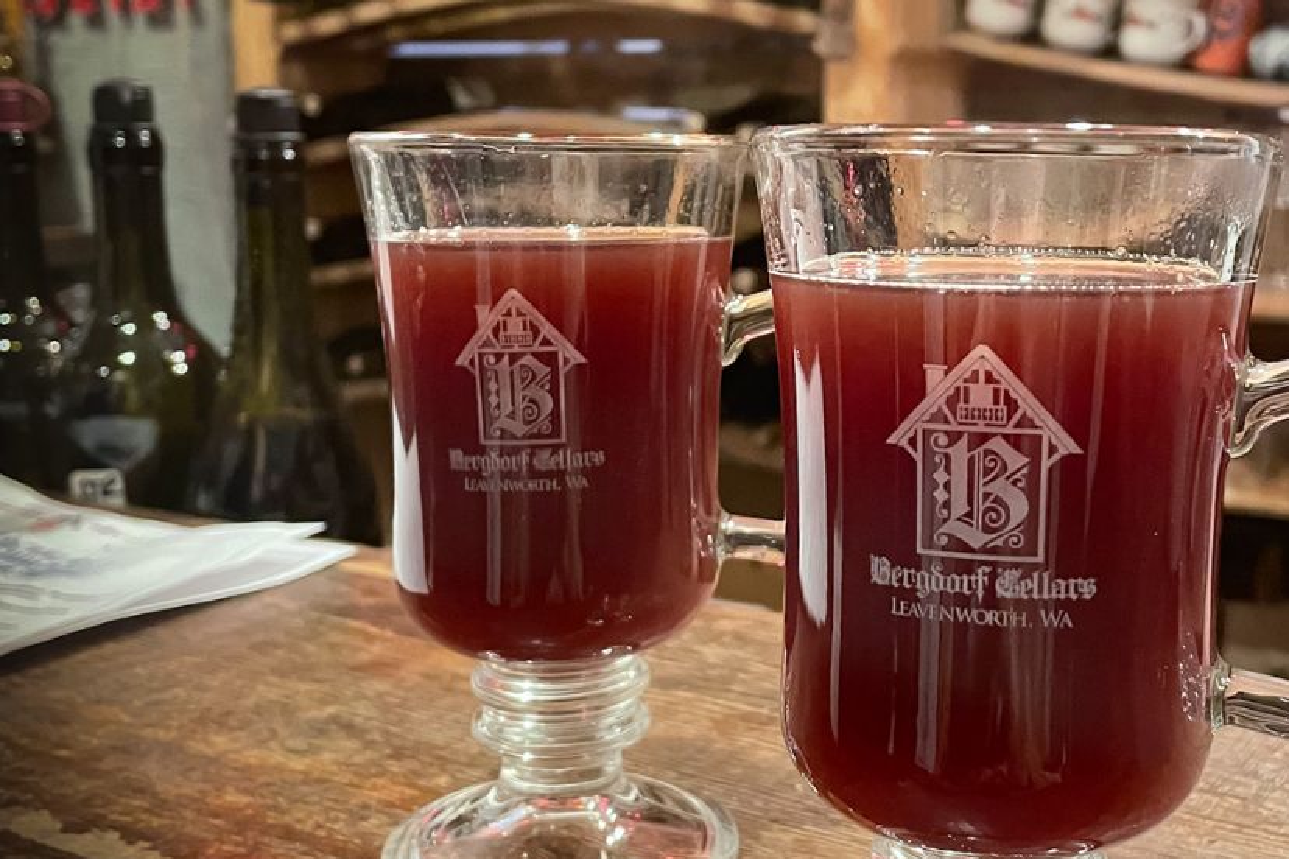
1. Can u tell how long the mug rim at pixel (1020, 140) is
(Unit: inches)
About 2.9 inches
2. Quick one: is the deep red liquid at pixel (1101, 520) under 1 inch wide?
No
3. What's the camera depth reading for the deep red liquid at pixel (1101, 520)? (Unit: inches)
About 13.5 inches
